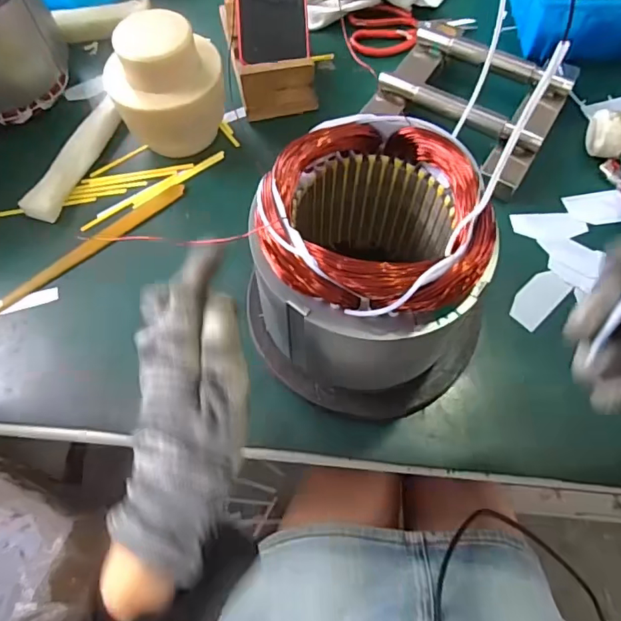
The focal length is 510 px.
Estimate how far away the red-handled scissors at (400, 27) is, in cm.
63.9
